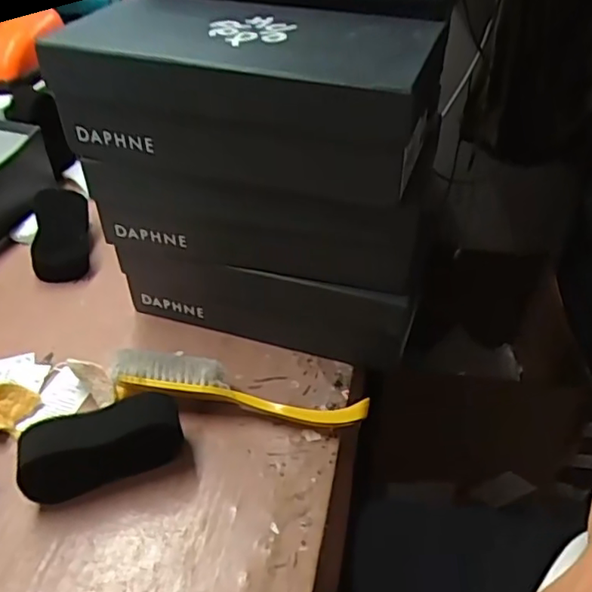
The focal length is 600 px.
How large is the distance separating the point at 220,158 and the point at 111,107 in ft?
0.308

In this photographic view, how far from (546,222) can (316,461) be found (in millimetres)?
891

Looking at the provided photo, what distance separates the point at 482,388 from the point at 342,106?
66.5 cm

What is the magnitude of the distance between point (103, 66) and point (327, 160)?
182mm

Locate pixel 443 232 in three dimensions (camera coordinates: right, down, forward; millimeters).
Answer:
(271, -117, 1105)

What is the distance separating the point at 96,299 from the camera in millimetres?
676

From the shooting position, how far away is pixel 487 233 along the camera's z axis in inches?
46.18

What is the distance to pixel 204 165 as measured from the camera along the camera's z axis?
0.495 metres

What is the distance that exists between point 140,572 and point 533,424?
2.563 ft

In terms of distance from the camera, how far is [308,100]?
43.5 centimetres

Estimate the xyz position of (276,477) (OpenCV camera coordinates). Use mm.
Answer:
(-16, 152, 503)

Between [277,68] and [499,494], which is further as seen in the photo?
[499,494]

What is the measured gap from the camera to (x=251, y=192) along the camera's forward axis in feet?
1.630

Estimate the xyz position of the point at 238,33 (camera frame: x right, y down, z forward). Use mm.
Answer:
(-44, -203, 474)

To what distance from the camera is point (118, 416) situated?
1.569 feet

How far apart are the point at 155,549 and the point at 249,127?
326mm

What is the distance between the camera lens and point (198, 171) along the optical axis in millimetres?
502

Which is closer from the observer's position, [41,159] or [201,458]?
[201,458]

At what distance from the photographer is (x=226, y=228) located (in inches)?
21.08

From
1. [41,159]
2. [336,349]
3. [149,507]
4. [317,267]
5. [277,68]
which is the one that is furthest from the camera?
[41,159]

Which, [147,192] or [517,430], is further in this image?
[517,430]

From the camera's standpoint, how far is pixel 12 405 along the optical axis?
54.3 centimetres

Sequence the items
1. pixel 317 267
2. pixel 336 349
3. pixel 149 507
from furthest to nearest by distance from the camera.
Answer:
pixel 336 349
pixel 317 267
pixel 149 507
